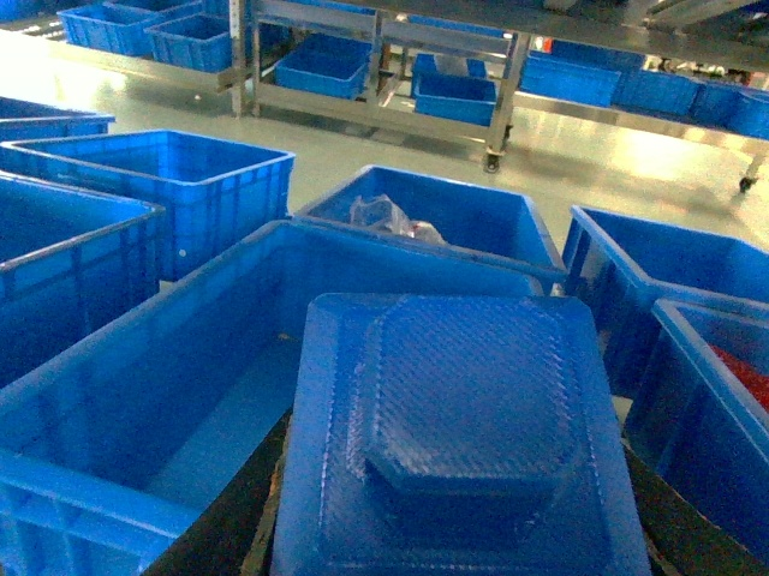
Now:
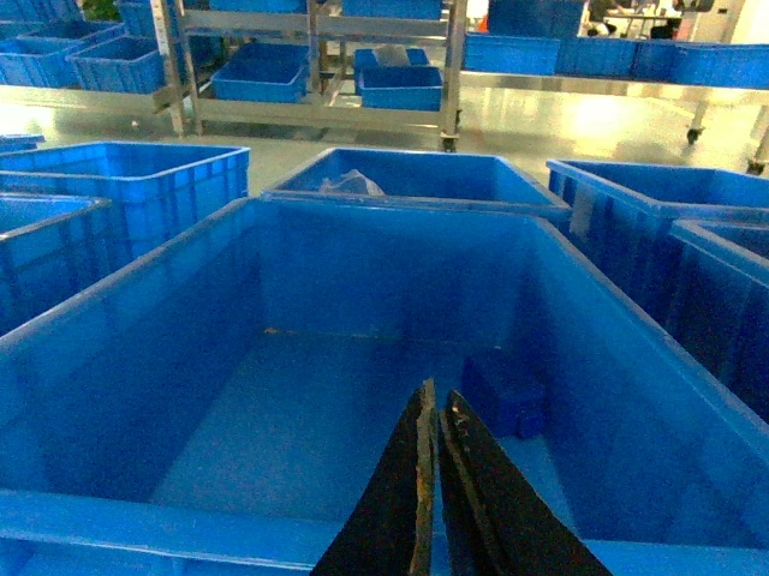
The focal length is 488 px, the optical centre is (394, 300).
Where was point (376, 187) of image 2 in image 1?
[401, 214]
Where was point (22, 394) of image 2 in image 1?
[80, 391]
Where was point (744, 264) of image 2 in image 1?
[697, 358]
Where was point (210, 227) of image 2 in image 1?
[242, 251]
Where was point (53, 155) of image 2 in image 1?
[121, 140]
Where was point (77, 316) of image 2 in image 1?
[126, 332]
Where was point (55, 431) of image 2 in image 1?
[99, 419]
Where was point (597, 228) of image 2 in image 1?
[600, 287]
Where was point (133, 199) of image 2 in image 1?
[184, 201]
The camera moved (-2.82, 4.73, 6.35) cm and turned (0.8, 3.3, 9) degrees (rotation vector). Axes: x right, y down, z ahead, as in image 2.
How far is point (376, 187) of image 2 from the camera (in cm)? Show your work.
In image 1: (401, 214)
Lens distortion: small
Without the rotation = (401, 214) rotated by (-0.8, -3.3, -9) degrees = (360, 223)
Shift in y = 223 - 187 = 36 px
Pixels from centre = 223 - 300 = -77 px
Depth = (focal length · move down - pixels from centre · move ahead) / shift = (488 · 4.73 - (-77) · 6.35) / 36 = (2308.24 - (-488.95)) / 36 = 2797.19 / 36 = 77.7 cm
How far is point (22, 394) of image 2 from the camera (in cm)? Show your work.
In image 1: (80, 391)
Lens distortion: small
Without the rotation = (80, 391) rotated by (-0.8, -3.3, -9) degrees = (57, 454)
Shift in y = 454 - 394 = 60 px
Pixels from centre = 454 - 300 = 154 px
Depth = (focal length · move down - pixels from centre · move ahead) / shift = (488 · 4.73 - 154 · 6.35) / 60 = (2308.24 - 977.9) / 60 = 1330.34 / 60 = 22.2 cm
